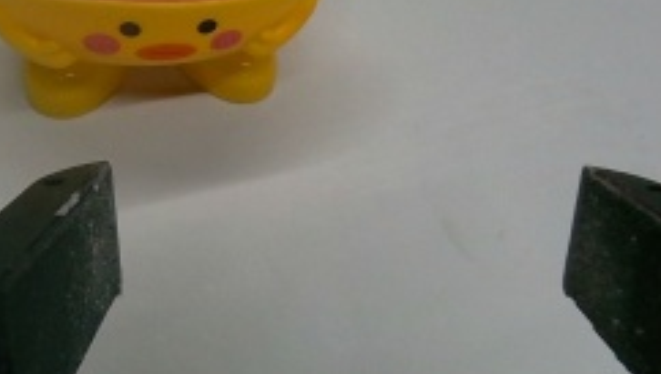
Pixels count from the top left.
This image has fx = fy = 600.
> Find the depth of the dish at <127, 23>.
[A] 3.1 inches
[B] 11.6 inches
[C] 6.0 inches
C
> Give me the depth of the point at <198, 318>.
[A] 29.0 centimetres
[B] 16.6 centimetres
B
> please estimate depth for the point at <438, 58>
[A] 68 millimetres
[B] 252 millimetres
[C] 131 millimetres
B
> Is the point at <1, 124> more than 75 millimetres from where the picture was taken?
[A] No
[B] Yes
B
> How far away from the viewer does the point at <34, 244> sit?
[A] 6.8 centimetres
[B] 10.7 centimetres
A
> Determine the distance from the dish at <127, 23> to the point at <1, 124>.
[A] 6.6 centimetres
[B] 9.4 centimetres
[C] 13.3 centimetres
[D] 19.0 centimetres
A
